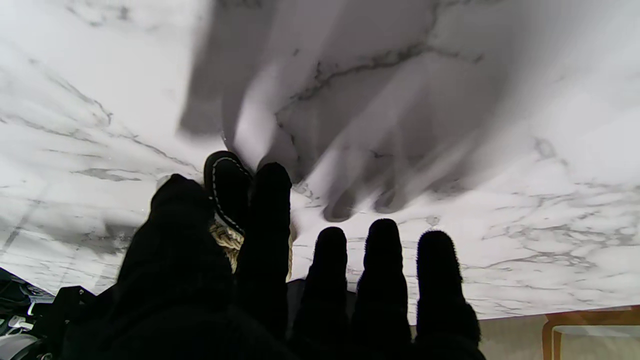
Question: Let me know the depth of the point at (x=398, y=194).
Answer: 14.6 centimetres

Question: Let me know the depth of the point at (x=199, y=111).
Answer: 10.7 centimetres

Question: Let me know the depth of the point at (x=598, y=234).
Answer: 16.6 centimetres

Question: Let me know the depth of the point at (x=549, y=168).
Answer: 11.9 centimetres

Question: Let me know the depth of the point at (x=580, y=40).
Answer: 7.3 centimetres

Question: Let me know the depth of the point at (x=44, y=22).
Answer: 8.0 centimetres

